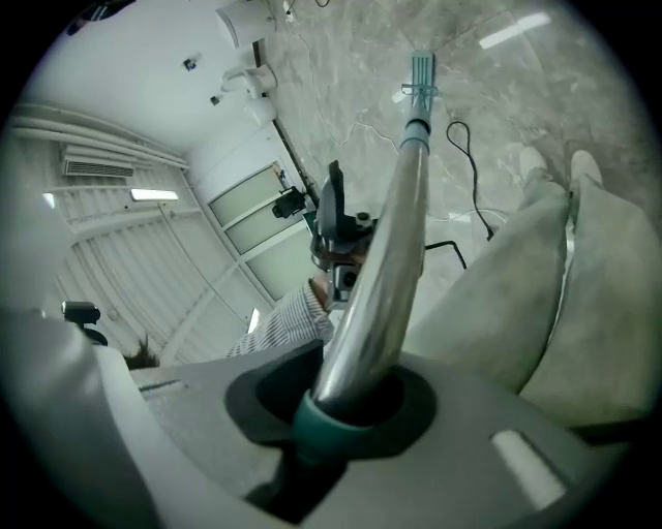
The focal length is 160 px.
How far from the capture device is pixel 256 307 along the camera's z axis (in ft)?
12.530

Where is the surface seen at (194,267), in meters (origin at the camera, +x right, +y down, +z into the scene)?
(-2.548, 0.072, 2.356)

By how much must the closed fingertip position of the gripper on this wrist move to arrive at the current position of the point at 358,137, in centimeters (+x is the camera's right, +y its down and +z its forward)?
(21.5, -105.2, 93.4)

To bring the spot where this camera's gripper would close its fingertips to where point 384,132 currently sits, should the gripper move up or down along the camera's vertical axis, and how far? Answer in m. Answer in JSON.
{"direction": "up", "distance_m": 0.866}

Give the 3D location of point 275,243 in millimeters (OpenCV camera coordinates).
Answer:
(-1509, -531, 4011)

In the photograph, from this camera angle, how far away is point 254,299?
3.954m

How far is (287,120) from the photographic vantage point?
88.90 inches

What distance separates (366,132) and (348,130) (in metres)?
0.280

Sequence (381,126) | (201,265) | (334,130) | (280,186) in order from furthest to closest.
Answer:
1. (280,186)
2. (201,265)
3. (334,130)
4. (381,126)

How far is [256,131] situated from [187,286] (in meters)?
3.634

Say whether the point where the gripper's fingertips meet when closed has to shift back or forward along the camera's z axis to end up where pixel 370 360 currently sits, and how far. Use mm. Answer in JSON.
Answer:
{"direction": "back", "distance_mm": 44}

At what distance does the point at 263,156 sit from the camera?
3.166 m

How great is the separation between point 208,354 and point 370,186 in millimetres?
3172

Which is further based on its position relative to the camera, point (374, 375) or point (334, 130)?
point (334, 130)

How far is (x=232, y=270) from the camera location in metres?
3.533

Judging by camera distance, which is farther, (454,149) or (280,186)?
(280,186)

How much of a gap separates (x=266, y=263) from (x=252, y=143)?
312.4cm

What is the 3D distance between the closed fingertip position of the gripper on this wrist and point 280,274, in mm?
4504

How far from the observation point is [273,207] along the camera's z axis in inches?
142.40

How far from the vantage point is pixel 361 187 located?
149.1 cm

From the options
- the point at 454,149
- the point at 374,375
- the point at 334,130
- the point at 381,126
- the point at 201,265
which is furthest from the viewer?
the point at 201,265

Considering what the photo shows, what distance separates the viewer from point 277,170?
344.8 cm

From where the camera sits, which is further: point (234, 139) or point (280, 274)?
point (280, 274)

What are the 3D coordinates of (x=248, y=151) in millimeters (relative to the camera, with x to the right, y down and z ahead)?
(-1989, -2671, 2997)

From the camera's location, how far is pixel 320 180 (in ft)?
8.903

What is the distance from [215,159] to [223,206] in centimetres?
118.3

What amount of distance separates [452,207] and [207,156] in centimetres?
472.6
